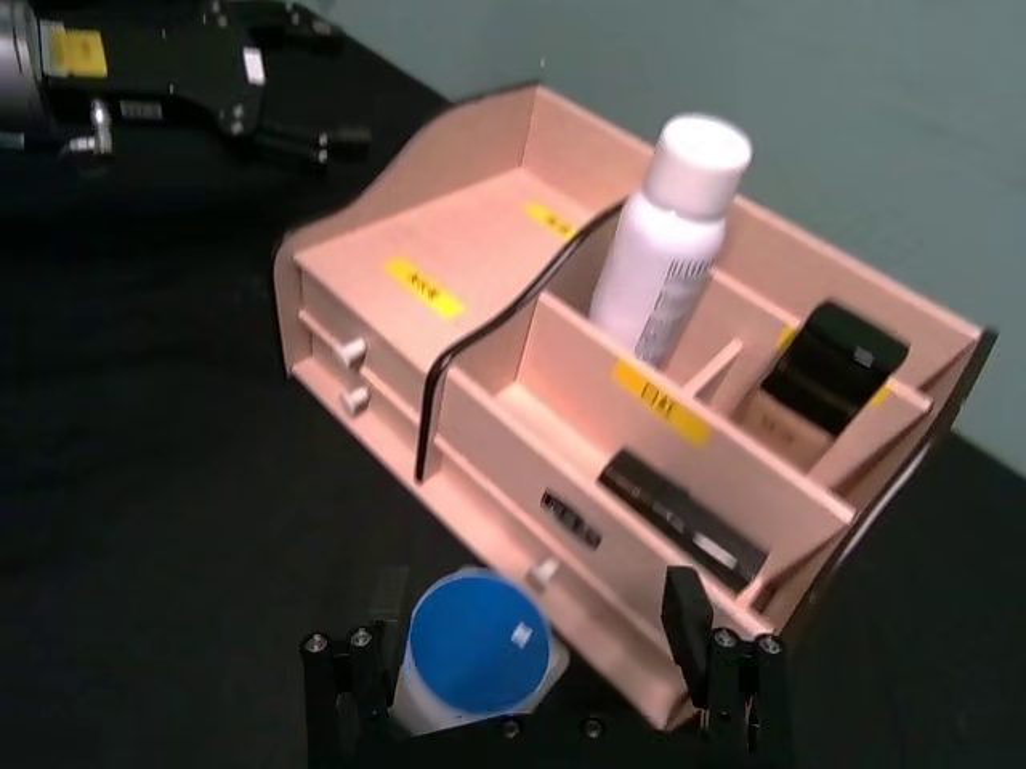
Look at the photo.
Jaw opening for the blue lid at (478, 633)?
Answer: about 5.1 cm
